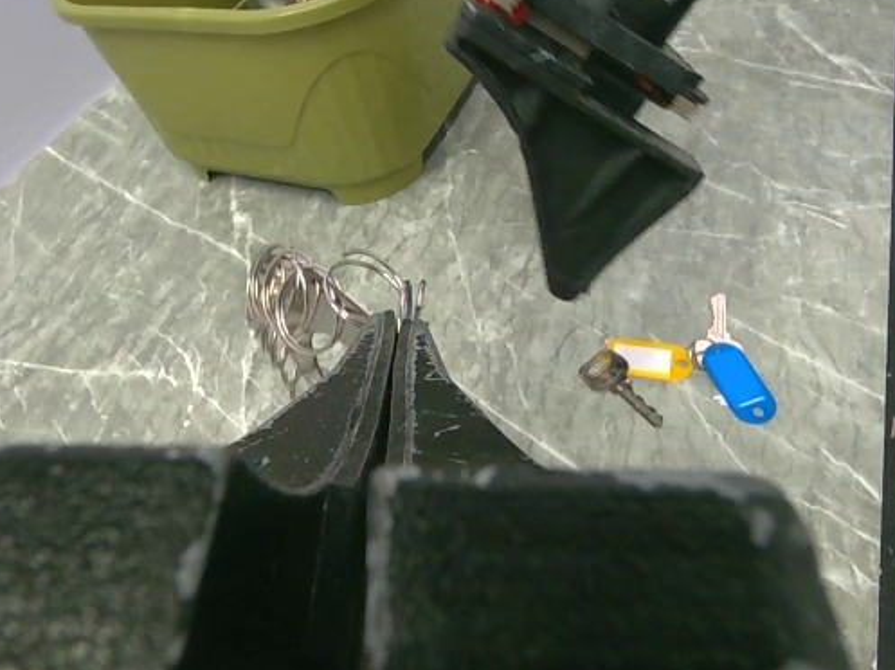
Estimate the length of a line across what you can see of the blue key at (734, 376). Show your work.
Physical span ~ 4.8 cm
Endpoints: (712, 344), (766, 422)
Apparent span = sqrt((766 - 712)**2 + (422 - 344)**2) = 95 px
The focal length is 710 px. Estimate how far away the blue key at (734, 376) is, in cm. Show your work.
Depth = focal length * physical span / apparent span = 710 * 4.8 / 95 = 35.9 cm
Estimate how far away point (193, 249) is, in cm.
53.0
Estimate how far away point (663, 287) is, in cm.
41.9
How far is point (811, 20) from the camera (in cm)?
57.0
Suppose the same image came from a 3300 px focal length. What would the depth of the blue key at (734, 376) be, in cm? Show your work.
Depth = focal length * physical span / apparent span = 3300 * 4.8 / 95 = 166.7 cm
